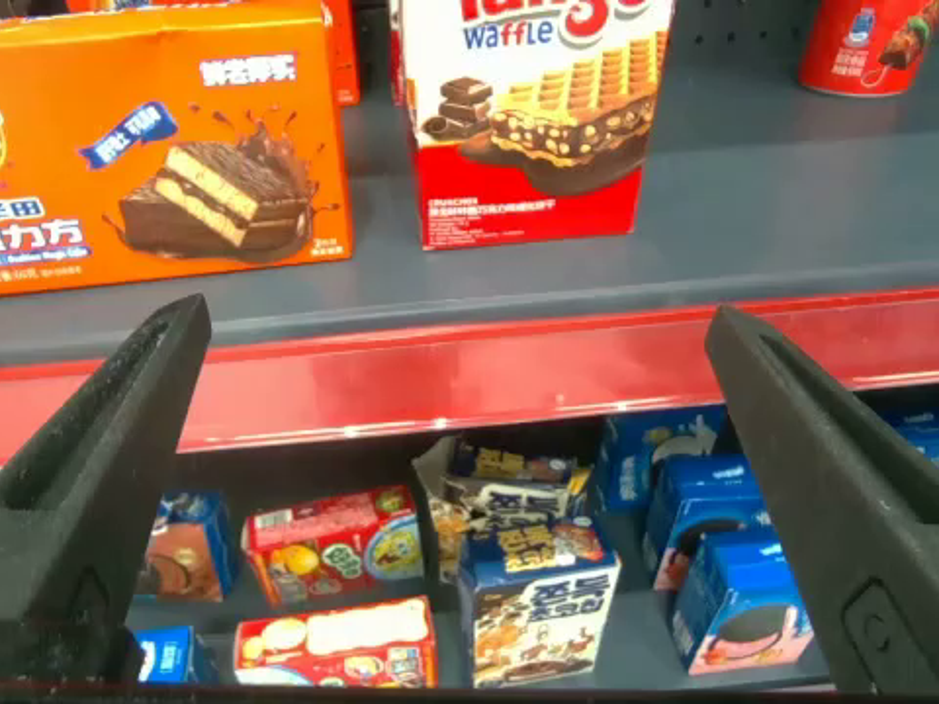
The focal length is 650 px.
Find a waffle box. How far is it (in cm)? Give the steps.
Position in the image: (535, 71)
Endpoints: (413, 125), (650, 125)
Size in the image = 650 - 413 = 237 px
True size ~ 9.7 cm
Distance from the camera = focal length * true size / size in the image = 650 * 9.7 / 237 = 26.6 cm
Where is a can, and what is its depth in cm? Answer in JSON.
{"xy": [869, 38], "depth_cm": 39.8}
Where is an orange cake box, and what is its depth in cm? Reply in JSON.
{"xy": [104, 145], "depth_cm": 24.5}
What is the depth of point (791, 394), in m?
0.101
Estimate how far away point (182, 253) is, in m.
0.276
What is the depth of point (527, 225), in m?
0.285
